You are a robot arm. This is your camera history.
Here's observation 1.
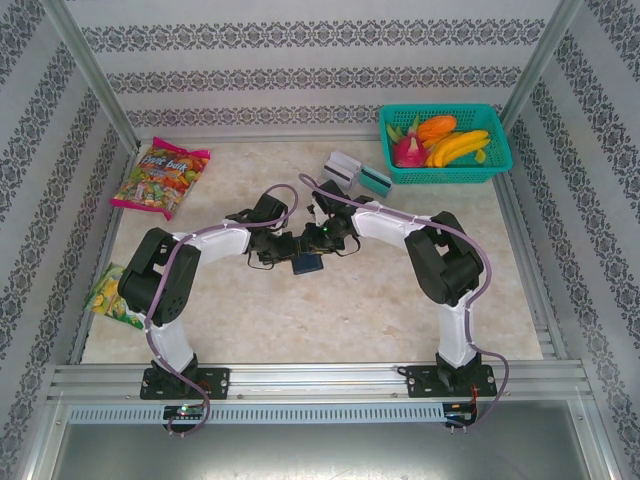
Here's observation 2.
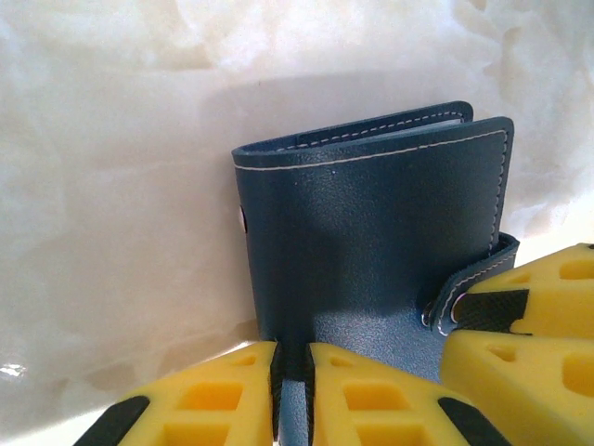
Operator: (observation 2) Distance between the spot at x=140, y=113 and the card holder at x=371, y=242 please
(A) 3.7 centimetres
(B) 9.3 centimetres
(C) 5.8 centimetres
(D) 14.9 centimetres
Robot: C
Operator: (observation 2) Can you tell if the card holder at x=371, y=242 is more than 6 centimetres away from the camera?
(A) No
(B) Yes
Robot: B
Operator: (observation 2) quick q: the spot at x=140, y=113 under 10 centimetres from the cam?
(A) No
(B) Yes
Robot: B
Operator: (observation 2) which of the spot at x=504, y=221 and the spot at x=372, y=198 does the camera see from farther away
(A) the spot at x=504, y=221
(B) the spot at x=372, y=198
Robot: A
